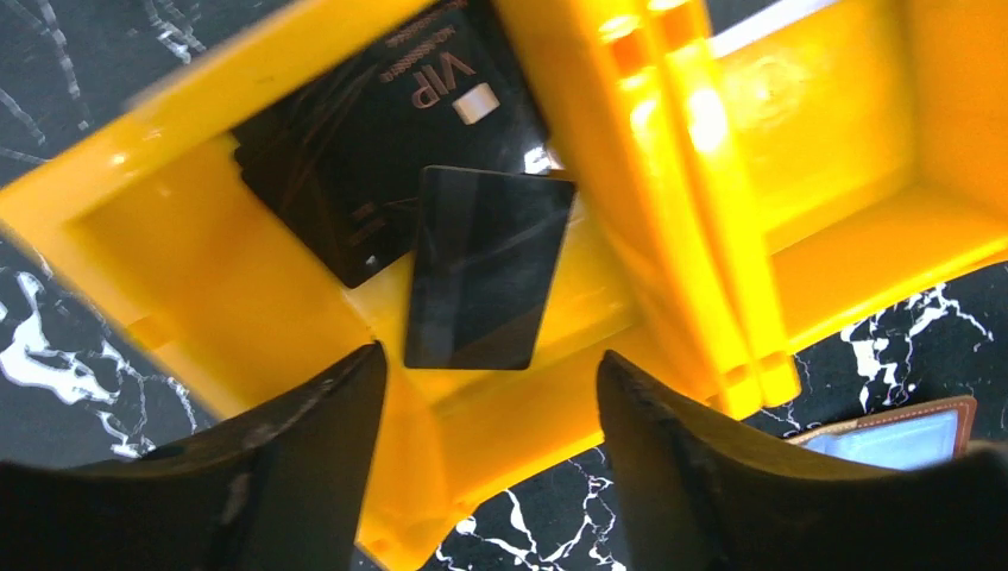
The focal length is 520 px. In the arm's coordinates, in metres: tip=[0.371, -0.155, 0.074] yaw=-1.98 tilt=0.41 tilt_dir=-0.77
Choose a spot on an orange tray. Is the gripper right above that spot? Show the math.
Orange tray: at (178, 297)
Spot straight below the gripper: (468, 277)
Gap right in the image: about -0.068 m
Gap up in the image: about 0.034 m (as if seen from straight overhead; perspective puts the point's pixel below the landing spot)
Image right, in the arm's axes = (cos(yaw), sin(yaw)) = (cos(-1.98), sin(-1.98)) = (-0.398, -0.917)
Image up, in the arm's axes = (-sin(yaw), cos(yaw)) = (0.917, -0.398)
Move = gap right * image right + gap up * image up = -0.068 * (-0.398, -0.917) + 0.034 * (0.917, -0.398) = (0.058, 0.049) m
Target = tip + move = (0.371, -0.155) + (0.058, 0.049) = (0.429, -0.106) m
Length of the move = sqrt(0.058^2 + 0.049^2) = 0.076 m
Lined up (within 0.02 m)? 0.076 >= 0.02, so no
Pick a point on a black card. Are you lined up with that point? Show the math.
Black card: at (482, 268)
Spot straight below the gripper: (468, 277)
Gap right in the image: about 0.005 m
Gap up in the image: about 0.003 m
Image right, in the arm's axes = (cos(yaw), sin(yaw)) = (cos(-1.98), sin(-1.98)) = (-0.398, -0.917)
Image up, in the arm's axes = (-sin(yaw), cos(yaw)) = (0.917, -0.398)
Move = gap right * image right + gap up * image up = 0.005 * (-0.398, -0.917) + 0.003 * (0.917, -0.398) = (0.001, -0.006) m
Target = tip + move = (0.371, -0.155) + (0.001, -0.006) = (0.372, -0.161) m
Length of the move = sqrt(0.001^2 + (-0.006)^2) = 0.006 m
Lined up (within 0.02 m)? 0.006 < 0.02, so yes
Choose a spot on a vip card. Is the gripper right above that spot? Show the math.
Vip card: at (380, 131)
Spot straight below the gripper: (468, 277)
Gap right in the image: about -0.027 m
Gap up in the image: about 0.054 m
Image right, in the arm's axes = (cos(yaw), sin(yaw)) = (cos(-1.98), sin(-1.98)) = (-0.398, -0.917)
Image up, in the arm's axes = (-sin(yaw), cos(yaw)) = (0.917, -0.398)
Move = gap right * image right + gap up * image up = -0.027 * (-0.398, -0.917) + 0.054 * (0.917, -0.398) = (0.060, 0.003) m
Target = tip + move = (0.371, -0.155) + (0.060, 0.003) = (0.431, -0.152) m
Length of the move = sqrt(0.060^2 + 0.003^2) = 0.060 m
Lined up (within 0.02 m)? 0.060 >= 0.02, so no
